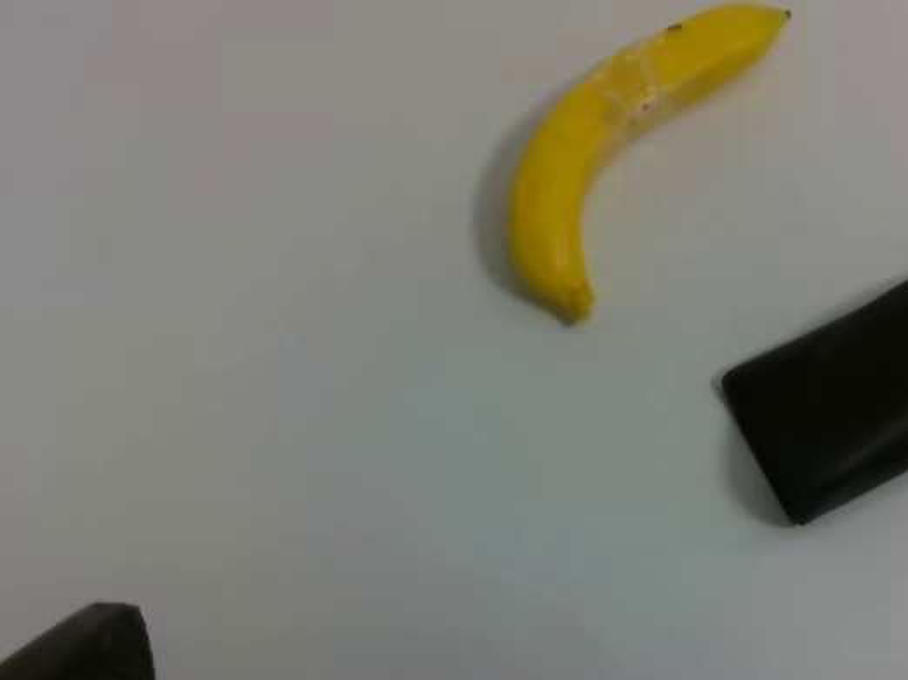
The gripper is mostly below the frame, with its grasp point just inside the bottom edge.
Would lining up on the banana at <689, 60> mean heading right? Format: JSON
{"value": true}
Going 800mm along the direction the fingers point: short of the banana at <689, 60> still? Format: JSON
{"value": false}
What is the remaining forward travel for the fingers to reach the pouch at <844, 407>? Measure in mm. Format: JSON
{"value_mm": 271}
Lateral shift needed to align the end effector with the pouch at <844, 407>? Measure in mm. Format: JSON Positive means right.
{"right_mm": 107}
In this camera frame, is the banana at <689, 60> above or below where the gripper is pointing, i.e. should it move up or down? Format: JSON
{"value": "up"}
